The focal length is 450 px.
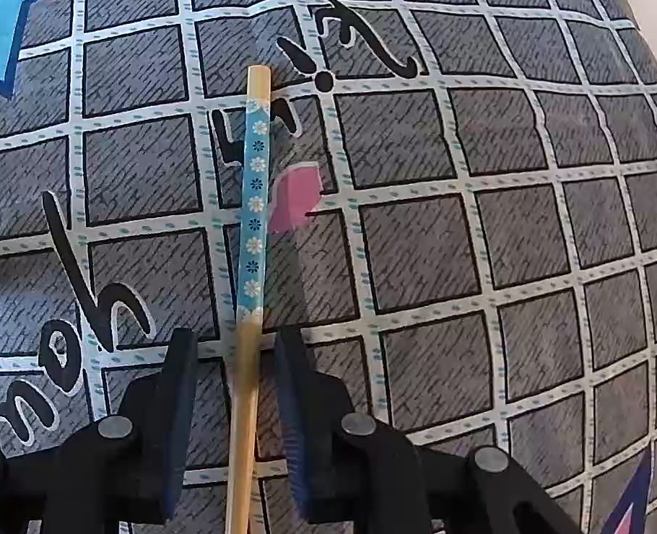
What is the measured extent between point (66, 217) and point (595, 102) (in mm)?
218

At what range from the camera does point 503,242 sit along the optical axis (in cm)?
14.6

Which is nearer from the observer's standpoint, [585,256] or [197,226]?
[197,226]

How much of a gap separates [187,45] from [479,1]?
126 millimetres

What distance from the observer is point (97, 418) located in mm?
116

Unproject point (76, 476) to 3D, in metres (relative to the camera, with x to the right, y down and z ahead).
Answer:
(-0.040, 0.037, 0.060)

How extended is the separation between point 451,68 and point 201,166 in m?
0.099

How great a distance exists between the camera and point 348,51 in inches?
5.66

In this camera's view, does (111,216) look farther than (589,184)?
No

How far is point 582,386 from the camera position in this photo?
14.6 centimetres

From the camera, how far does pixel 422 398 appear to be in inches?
5.28

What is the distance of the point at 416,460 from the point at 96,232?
110 mm

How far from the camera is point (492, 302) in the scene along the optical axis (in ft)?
0.467

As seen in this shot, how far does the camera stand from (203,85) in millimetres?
135

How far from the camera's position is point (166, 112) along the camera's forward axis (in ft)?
0.430

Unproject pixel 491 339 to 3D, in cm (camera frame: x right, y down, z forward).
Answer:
(5.5, 2.4, 14.0)
